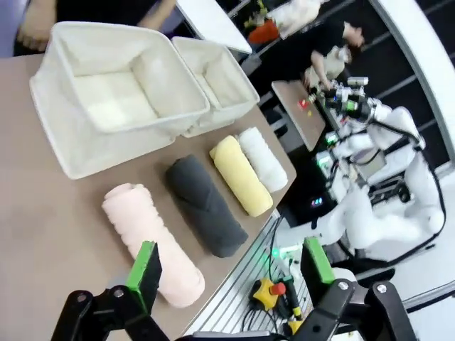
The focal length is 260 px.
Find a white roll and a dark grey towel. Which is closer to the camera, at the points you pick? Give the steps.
White roll: pixel (271, 173), depth ≈ 74.3 cm
Dark grey towel: pixel (200, 199), depth ≈ 47.6 cm
Depths: 47.6 < 74.3
Closer to the camera: dark grey towel
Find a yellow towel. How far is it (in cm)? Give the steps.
Position in the image: (232, 165)
Edge pixels: (219, 143), (262, 212)
Size in pixels = √((262 - 219)² + (212 - 143)²) = 81 px
Real size ≈ 20.5 cm
Distance = focal length × real size / size in pixels = 260 × 20.5 / 81 = 65.8 cm
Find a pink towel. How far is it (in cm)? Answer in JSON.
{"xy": [130, 209], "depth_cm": 35.3}
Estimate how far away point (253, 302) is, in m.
0.747
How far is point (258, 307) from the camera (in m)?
0.730
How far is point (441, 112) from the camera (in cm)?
270.0
